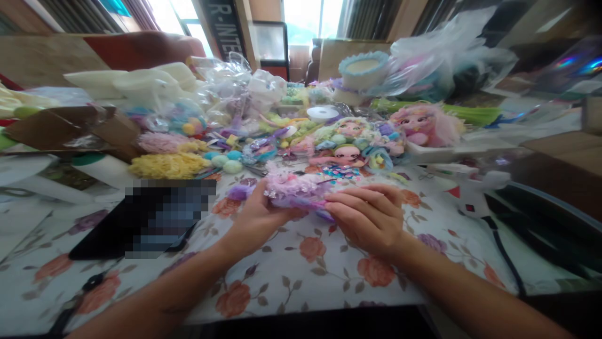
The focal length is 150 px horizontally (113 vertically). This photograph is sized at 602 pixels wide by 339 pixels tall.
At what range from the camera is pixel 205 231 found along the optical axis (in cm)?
23.3

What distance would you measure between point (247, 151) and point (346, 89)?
40.7 cm

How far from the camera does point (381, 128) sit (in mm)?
357

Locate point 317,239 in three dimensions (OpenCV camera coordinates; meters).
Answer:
(0.022, 0.142, 0.229)

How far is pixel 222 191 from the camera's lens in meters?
0.29

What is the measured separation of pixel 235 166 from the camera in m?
0.32

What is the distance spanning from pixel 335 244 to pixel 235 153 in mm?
310

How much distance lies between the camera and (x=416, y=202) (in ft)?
0.96

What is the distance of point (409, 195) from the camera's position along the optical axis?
307 millimetres

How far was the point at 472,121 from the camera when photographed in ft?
1.33

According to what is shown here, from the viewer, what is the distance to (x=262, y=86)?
44.4cm

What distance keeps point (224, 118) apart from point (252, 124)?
93 mm

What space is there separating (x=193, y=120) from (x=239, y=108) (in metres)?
0.17

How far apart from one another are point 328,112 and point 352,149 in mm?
187

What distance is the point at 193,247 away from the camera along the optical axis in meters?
0.22

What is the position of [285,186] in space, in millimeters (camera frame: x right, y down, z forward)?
(-21, 24, 171)

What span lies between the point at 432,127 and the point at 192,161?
20.55 inches

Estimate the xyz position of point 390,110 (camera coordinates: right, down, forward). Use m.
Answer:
(0.251, -0.233, 0.426)
